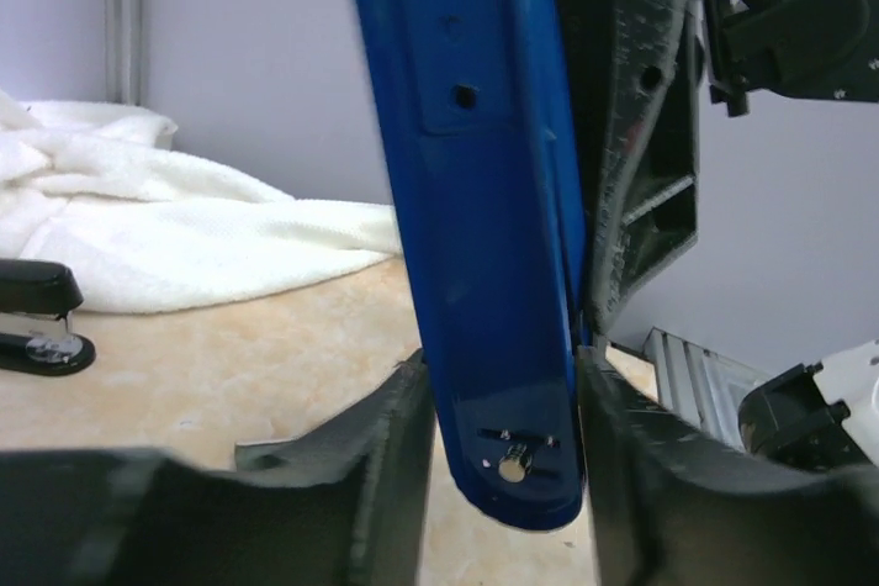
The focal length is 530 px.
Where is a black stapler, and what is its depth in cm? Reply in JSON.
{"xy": [27, 293], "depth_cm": 31.3}
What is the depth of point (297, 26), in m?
0.605
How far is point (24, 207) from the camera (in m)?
0.446
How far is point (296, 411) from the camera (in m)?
0.385
